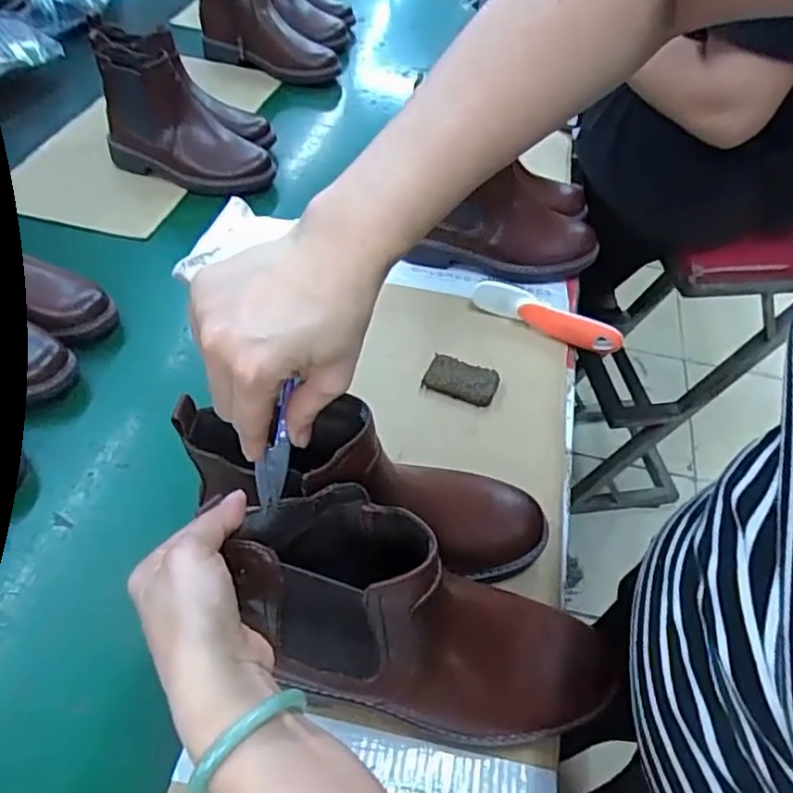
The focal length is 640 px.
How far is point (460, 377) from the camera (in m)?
0.629
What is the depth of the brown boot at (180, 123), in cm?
84.6
